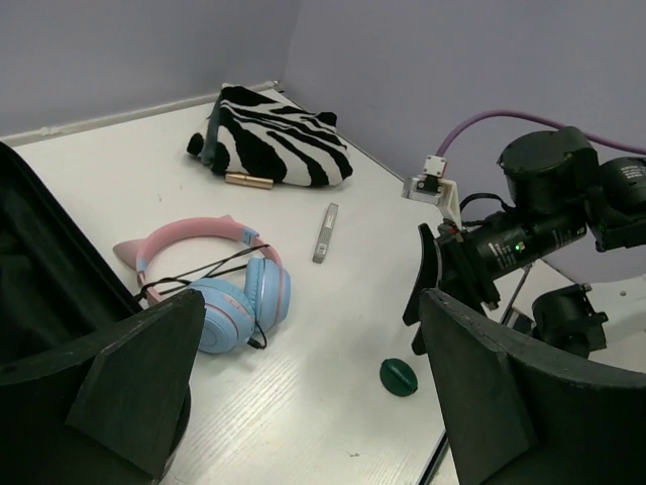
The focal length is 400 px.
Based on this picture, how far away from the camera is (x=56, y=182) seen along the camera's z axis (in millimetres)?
543

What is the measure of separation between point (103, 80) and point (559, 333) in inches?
30.57

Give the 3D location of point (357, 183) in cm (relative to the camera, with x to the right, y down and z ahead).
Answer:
(6.3, -12.8, 78.4)

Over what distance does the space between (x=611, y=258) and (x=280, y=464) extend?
69.0 centimetres

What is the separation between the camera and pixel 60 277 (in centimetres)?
36.7

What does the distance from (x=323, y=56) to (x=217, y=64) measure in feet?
0.801

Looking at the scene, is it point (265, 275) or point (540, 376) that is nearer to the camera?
point (540, 376)

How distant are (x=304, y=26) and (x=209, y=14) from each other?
257 mm

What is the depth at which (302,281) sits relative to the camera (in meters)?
0.567

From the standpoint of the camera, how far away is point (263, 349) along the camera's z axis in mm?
442

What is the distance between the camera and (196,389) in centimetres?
41.9

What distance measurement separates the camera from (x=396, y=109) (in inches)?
33.38

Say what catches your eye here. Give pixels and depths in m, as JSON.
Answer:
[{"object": "gold tube", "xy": [249, 181], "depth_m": 0.660}, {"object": "thin silver strip", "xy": [325, 232], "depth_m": 0.638}]

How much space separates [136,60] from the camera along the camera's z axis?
26.19 inches

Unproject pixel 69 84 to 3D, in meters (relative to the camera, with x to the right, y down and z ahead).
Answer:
(-0.398, -0.253, 0.604)

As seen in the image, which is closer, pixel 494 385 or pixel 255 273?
pixel 494 385

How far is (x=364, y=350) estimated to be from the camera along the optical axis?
52.3cm

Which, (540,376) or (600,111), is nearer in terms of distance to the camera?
(540,376)
